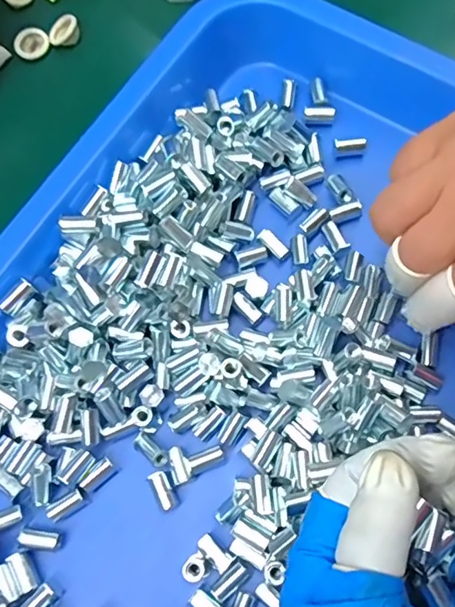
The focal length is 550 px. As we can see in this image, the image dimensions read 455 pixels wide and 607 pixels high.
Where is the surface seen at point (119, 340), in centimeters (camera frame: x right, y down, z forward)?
(-4.9, 1.8, 25.6)

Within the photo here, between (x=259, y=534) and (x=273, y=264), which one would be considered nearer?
(x=259, y=534)

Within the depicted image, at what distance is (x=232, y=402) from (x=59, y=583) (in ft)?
0.35

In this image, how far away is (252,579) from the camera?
0.726 feet

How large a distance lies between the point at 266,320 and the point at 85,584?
0.14m

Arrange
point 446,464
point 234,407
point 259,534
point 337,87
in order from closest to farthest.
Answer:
point 446,464, point 259,534, point 234,407, point 337,87

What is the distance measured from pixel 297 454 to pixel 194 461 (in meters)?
0.05

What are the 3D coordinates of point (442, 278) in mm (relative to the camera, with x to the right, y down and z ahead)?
(82, -9, 203)

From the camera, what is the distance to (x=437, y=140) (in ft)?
0.68

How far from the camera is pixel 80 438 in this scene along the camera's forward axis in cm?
24.7

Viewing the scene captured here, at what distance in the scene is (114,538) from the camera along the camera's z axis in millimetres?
241

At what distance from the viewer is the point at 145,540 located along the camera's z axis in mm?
239

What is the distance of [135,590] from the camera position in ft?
0.76

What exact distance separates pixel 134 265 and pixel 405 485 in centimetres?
16.0

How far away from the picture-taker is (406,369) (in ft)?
0.81

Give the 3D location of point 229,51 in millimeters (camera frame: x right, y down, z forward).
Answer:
(2, -138, 316)

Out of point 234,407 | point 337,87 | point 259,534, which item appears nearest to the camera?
point 259,534

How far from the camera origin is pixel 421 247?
0.665 feet

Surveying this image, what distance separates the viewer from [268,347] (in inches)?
9.89

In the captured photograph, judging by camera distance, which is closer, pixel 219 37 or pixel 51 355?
pixel 51 355

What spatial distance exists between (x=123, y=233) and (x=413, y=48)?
0.558 feet

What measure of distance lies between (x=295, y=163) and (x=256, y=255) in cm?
5.6

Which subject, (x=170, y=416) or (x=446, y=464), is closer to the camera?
(x=446, y=464)
